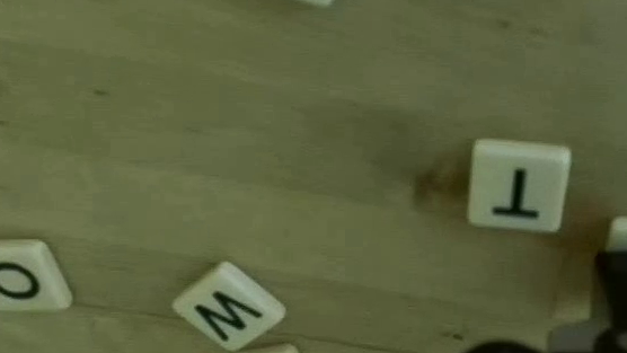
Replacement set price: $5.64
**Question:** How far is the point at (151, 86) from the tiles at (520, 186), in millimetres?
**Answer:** A string stretched from the point at (151, 86) to the tiles at (520, 186) would measure 73 millimeters.

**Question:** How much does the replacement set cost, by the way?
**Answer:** $5.64

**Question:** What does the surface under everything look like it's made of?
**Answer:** Wood

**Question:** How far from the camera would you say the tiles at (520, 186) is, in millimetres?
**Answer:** From the viewpoint of this photo, the tiles at (520, 186) are 159 millimeters away.

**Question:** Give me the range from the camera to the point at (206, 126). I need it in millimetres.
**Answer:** In this image, the depth of the point at (206, 126) is roughly 171 millimeters.

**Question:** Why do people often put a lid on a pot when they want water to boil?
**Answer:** A lid traps heat and steam, so the water boils sooner.

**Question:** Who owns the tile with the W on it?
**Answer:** The photo can't tell us who owns that tile.

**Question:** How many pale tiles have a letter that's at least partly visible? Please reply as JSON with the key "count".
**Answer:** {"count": 3}

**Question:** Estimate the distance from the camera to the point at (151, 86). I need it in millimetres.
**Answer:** The z-distance from the camera to the point at (151, 86) is 169 millimeters.

